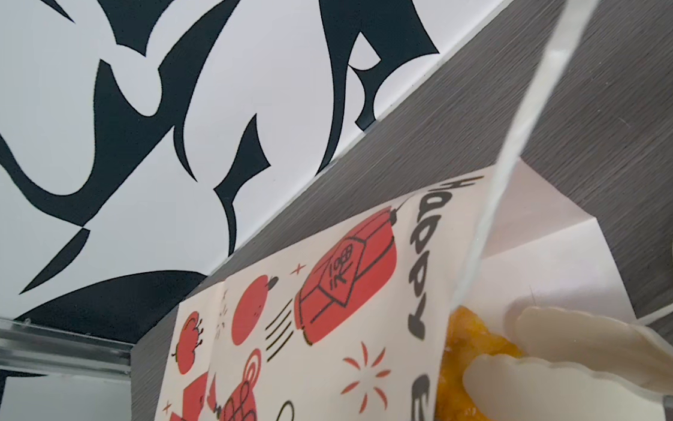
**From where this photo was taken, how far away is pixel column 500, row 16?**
Looks like 15.0 in.

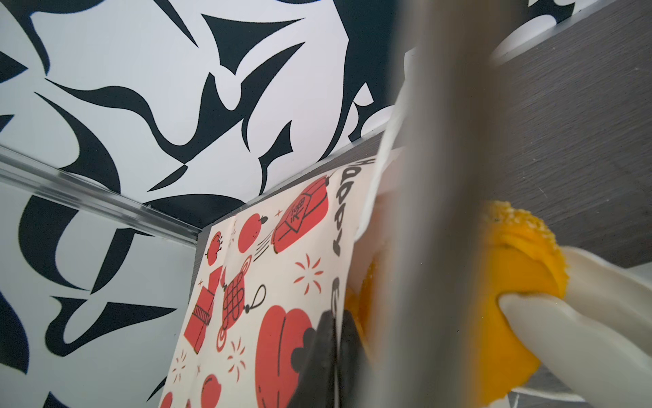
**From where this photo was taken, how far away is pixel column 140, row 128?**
Looks like 13.2 in.

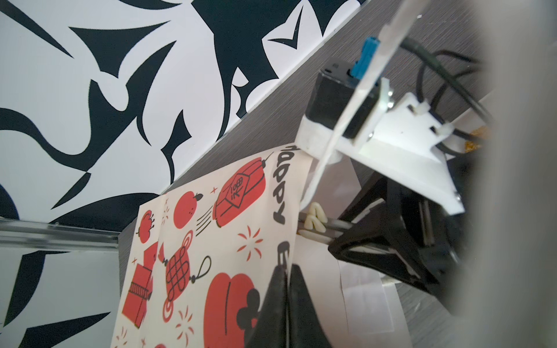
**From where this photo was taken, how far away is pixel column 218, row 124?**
Looks like 16.8 in.

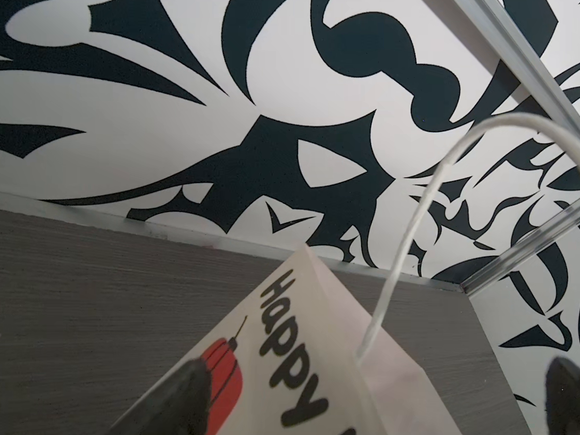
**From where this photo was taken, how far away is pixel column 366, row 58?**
Looks like 14.0 in.

